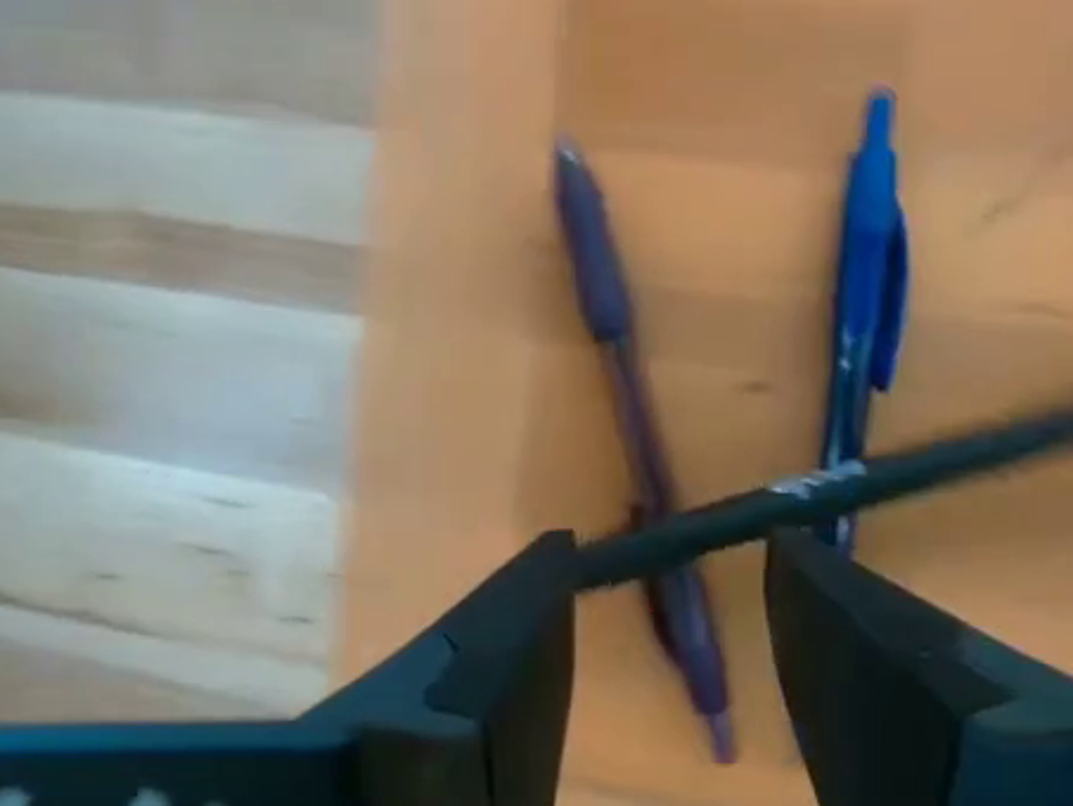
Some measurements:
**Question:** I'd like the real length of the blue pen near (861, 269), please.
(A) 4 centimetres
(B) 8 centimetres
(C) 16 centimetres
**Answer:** B

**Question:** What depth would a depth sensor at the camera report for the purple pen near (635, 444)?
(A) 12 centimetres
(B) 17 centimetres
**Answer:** B

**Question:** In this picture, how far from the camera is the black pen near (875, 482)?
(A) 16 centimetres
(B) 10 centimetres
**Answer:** A

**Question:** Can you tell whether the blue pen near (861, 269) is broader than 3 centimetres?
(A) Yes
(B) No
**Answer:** B

